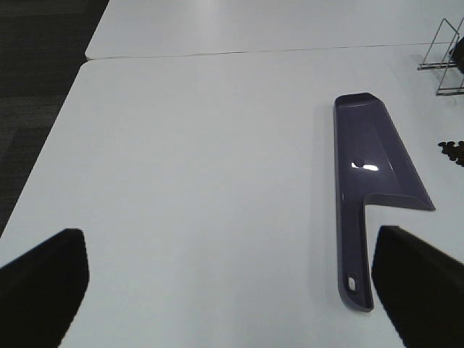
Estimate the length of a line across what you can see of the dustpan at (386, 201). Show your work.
True size ~ 11.4 cm
Edges: (335, 203), (432, 200)
Size in pixels = sqrt((432 - 335)**2 + (203 - 200)**2) = 97 px
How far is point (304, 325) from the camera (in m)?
0.346
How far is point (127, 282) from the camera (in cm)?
38.0
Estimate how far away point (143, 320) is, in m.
0.355
